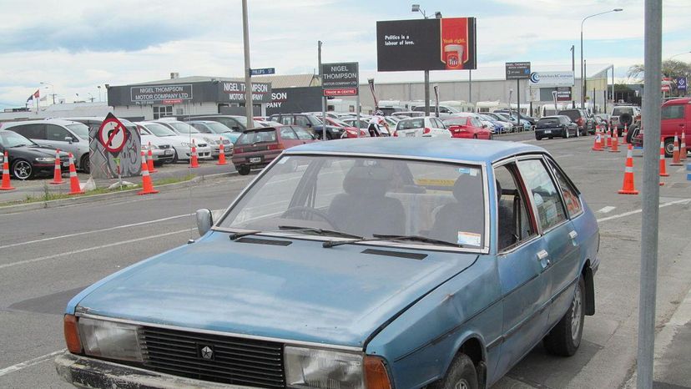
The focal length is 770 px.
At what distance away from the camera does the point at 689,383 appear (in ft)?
17.4

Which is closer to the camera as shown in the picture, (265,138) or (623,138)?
(265,138)

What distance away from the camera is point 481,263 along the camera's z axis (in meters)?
4.09

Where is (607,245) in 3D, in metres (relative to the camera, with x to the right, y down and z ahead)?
(3.61, 0.70, 10.59)

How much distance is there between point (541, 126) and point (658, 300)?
39.0 metres

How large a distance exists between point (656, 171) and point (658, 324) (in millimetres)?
4299

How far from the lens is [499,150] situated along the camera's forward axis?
16.6 feet

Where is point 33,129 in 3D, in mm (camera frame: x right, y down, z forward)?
(-10540, -2187, 25906)

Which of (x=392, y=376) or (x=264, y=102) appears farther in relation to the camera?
(x=264, y=102)

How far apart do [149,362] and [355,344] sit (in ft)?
3.36

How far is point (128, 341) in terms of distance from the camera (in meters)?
3.53

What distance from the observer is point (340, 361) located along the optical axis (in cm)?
312

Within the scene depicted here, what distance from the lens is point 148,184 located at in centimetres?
1906

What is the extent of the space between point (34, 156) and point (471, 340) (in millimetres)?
22043

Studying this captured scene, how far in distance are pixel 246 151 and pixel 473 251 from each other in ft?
66.6

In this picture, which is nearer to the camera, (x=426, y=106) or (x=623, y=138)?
(x=623, y=138)

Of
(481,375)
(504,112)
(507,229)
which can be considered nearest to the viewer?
(481,375)

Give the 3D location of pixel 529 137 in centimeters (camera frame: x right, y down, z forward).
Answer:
(1215, -378, 5059)

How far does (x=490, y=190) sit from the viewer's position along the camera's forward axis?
450 cm

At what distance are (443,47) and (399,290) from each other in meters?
53.9

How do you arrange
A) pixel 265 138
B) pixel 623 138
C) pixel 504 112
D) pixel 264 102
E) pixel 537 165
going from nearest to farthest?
1. pixel 537 165
2. pixel 265 138
3. pixel 623 138
4. pixel 264 102
5. pixel 504 112

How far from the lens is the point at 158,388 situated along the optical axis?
3350 millimetres

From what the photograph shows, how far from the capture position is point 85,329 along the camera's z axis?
12.0ft
